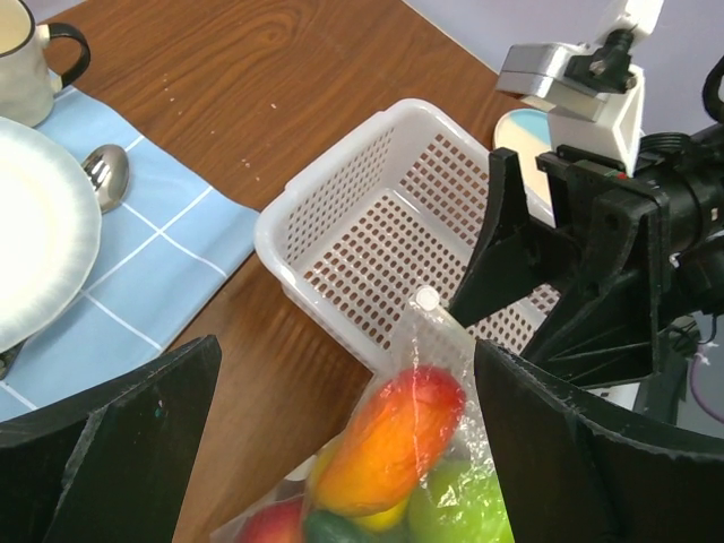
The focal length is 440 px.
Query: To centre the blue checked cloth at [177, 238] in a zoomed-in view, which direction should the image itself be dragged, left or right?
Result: right
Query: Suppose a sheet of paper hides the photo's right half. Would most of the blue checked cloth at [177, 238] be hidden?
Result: no
